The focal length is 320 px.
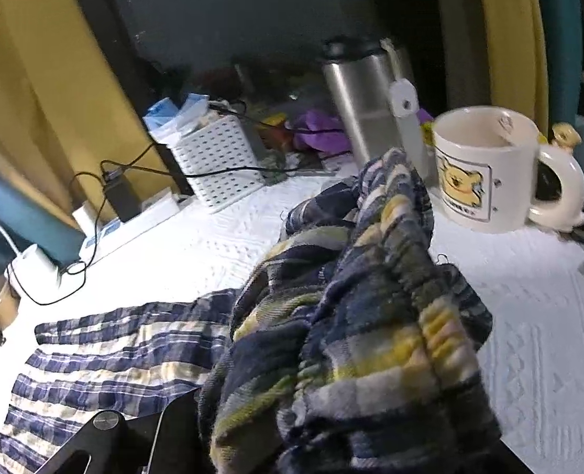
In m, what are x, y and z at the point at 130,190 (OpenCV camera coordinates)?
(-0.254, -0.076, 0.460)

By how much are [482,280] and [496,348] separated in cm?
5.9

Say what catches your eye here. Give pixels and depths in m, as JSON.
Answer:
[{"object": "legs", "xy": [103, 364], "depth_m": 0.245}, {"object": "steel flask", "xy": [360, 103], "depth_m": 0.264}, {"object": "pants", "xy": [355, 338], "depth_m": 0.073}]

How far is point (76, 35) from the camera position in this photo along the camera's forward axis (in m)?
0.301

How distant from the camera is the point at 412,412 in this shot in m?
0.057

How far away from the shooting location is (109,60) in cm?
35.2

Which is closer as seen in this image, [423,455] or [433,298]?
[423,455]

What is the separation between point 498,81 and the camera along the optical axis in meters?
0.445

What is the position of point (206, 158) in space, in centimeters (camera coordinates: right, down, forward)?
(-10.9, -10.1, 39.6)

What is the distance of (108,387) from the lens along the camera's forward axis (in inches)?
8.63

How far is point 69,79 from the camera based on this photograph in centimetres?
33.9

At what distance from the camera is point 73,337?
11.54 inches

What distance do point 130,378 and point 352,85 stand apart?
309 millimetres

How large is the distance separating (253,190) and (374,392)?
399 millimetres

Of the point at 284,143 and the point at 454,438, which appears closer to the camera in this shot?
the point at 454,438

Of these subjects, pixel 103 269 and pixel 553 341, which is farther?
pixel 103 269

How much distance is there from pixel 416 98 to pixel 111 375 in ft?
1.185

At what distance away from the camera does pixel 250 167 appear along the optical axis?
1.343 feet
